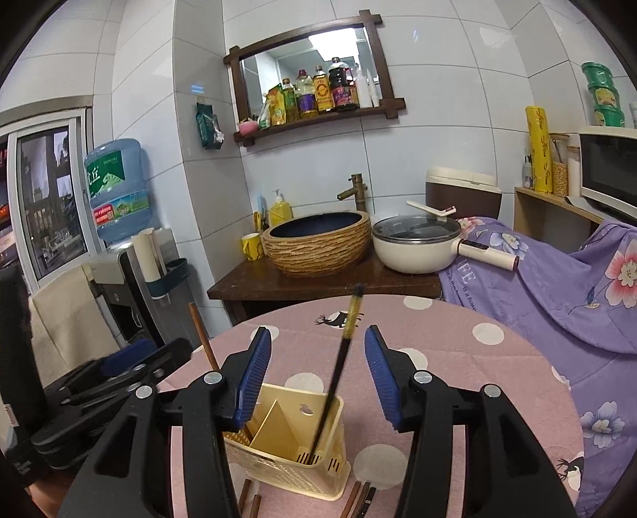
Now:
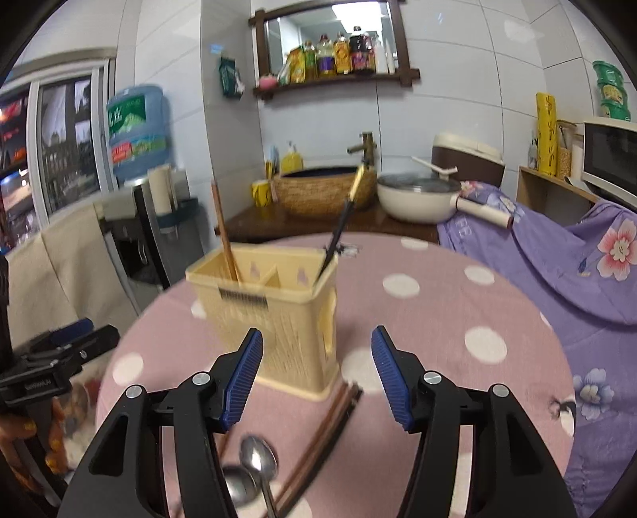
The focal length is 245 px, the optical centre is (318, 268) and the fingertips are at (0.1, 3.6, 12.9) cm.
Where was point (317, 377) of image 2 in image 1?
[330, 475]
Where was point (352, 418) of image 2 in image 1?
[367, 514]
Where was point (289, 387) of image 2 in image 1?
[304, 489]
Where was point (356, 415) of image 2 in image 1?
[370, 511]
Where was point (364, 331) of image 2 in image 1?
[373, 424]
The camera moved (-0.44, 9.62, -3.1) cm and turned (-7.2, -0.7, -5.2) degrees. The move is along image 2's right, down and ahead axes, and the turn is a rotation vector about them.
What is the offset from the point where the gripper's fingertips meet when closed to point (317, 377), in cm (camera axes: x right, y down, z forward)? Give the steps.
In image 1: (330, 475)
Lens distortion: too large to triangulate
Depth ≈ 23.5 cm
Right of the camera ≈ -0.1 cm
Down from the camera ≈ 11.2 cm
Offset = (right, down, depth) − fingertips = (-0.1, 11.2, 23.5) − (0.1, 3.6, 12.9) = (-0.2, 7.6, 10.6) cm
If I closed now, would that point be between the fingertips? no
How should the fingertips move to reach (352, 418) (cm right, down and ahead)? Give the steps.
In image 1: (367, 514)
Lens distortion: too large to triangulate
Depth ≈ 22.8 cm
Right of the camera ≈ 3.8 cm
Down from the camera ≈ 16.3 cm
Offset = (right, down, depth) − fingertips = (3.8, 16.3, 22.8) − (0.1, 3.6, 12.9) = (3.7, 12.7, 9.9) cm
If I closed now, would that point be between the fingertips? no
